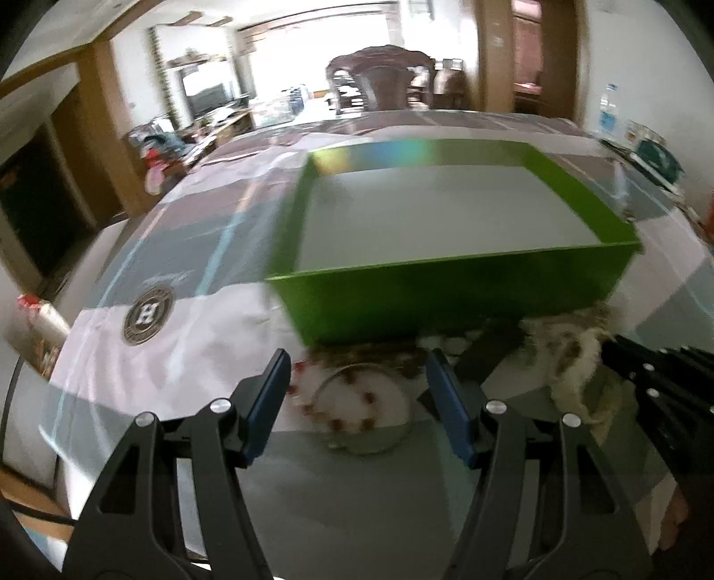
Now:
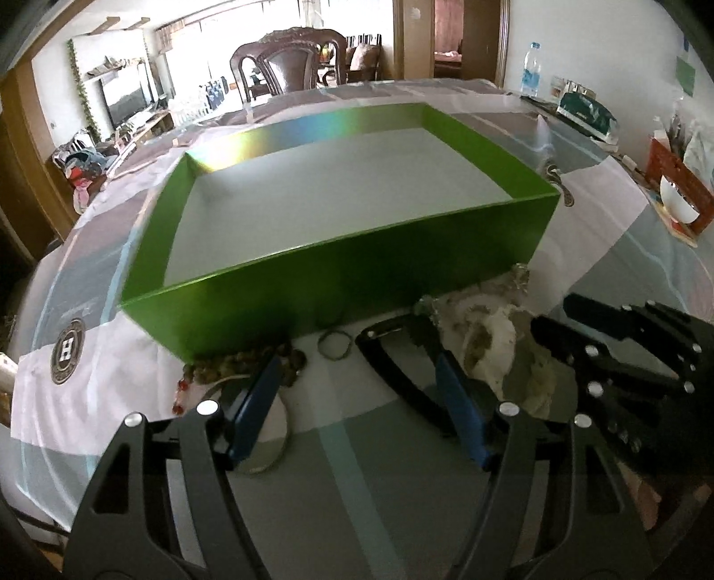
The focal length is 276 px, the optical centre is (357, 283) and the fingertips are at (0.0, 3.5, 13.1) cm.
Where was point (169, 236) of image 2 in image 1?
[298, 227]
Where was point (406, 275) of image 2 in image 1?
[510, 297]
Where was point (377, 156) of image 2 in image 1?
[481, 186]
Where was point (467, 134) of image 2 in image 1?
[564, 178]
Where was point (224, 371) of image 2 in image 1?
[353, 358]
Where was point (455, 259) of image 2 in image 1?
[550, 289]
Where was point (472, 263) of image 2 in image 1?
[563, 295]
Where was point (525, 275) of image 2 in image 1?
[604, 311]
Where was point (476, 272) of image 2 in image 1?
[566, 303]
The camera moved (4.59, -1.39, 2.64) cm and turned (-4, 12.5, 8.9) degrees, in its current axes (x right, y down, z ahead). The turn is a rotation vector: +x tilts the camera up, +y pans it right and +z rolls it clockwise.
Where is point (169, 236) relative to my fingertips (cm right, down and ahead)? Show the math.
In image 1: (298, 227)
Lens distortion: too large to triangulate
Depth ≈ 17.7 cm
Right of the camera ≈ -14.8 cm
Down from the camera ≈ -3.6 cm
Offset = (right, down, depth) - fingertips = (-14.8, -3.6, 17.7) - (0.0, 3.5, 13.1) = (-14.8, -7.1, 4.6) cm
Between the fingers? no
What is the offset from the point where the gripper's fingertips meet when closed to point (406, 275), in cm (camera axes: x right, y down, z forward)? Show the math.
In image 1: (510, 297)
Lens distortion: too large to triangulate
Depth ≈ 15.4 cm
Right of the camera = (x - centre x) * depth / focal length = (406 - 357) * 15.4 / 276 = 2.7 cm
Down from the camera = (y - centre y) * depth / focal length = (275 - 283) * 15.4 / 276 = -0.4 cm
Offset = (right, down, depth) - fingertips = (2.7, -0.4, 15.4) - (0.0, 3.5, 13.1) = (2.7, -3.9, 2.3) cm
Between the fingers? no
